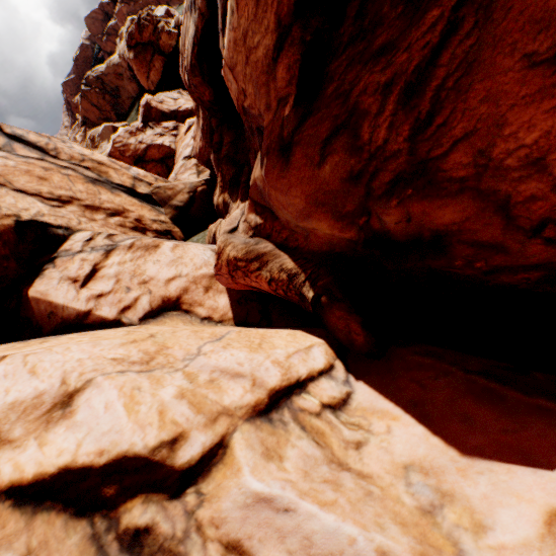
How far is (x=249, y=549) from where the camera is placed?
181 inches

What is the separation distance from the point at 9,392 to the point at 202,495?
4895 millimetres

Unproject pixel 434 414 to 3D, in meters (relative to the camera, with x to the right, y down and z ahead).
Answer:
(2.74, 2.38, 5.54)

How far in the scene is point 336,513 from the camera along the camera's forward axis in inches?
190

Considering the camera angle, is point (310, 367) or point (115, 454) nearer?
point (115, 454)

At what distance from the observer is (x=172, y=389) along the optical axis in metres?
7.10

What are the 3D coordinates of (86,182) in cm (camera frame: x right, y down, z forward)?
(-1078, -541, 1884)

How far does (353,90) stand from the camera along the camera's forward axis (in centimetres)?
583

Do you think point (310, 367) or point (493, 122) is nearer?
point (493, 122)

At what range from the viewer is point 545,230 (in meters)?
4.73

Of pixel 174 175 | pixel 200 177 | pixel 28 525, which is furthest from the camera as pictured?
pixel 174 175

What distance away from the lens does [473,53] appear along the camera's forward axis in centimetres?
452

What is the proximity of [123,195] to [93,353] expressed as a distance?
14.5 m

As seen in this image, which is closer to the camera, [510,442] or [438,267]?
[510,442]

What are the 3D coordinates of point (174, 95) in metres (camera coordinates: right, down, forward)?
(-12.42, -22.13, 39.64)

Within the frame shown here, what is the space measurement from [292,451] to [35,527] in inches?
169

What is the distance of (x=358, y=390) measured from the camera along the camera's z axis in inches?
276

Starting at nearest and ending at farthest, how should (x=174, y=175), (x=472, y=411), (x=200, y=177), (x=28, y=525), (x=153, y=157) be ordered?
(x=472, y=411)
(x=28, y=525)
(x=200, y=177)
(x=174, y=175)
(x=153, y=157)

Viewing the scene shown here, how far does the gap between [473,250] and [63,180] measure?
19750mm

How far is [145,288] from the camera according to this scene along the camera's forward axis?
40.9ft

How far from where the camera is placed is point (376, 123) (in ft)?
18.5

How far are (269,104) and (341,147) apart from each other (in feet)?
7.44

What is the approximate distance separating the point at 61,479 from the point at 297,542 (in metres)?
4.26
